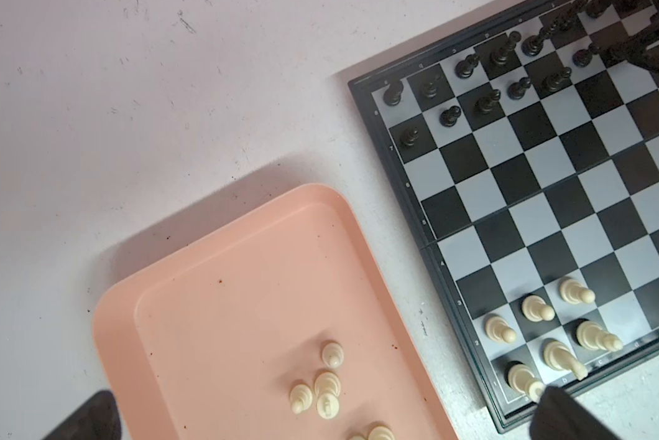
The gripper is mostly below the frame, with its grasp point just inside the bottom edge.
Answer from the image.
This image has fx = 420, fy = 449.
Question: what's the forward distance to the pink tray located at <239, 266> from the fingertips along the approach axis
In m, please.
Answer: Around 0.192m forward.

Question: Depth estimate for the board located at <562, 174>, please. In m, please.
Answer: About 0.298m.

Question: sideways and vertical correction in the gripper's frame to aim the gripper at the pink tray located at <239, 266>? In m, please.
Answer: Move the gripper 0.058m left and 0.105m down.

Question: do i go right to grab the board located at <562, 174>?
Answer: yep

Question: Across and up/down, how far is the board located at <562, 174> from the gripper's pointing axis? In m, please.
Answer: It's 0.176m right and 0.042m down.

